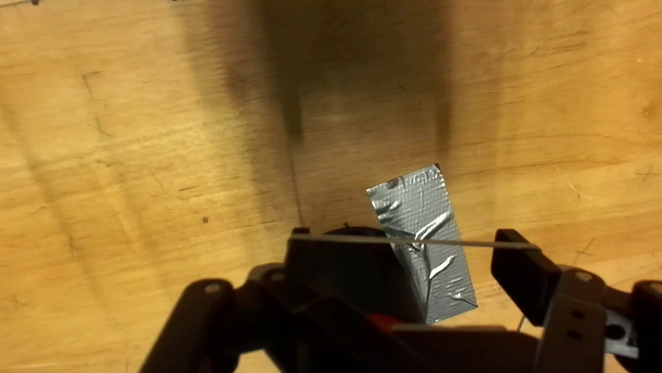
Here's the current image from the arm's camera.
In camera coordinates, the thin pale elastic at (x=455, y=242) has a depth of 264 mm.
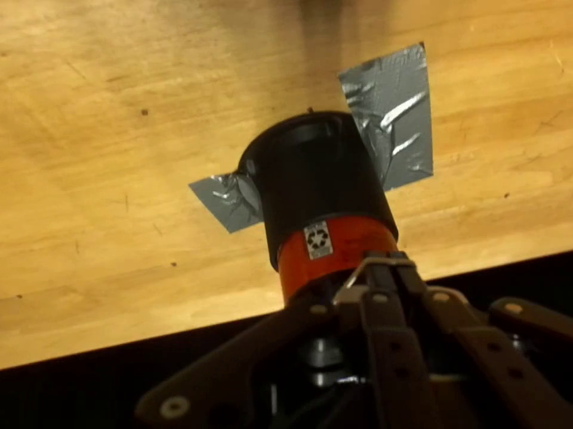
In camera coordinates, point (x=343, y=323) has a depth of 123 mm.
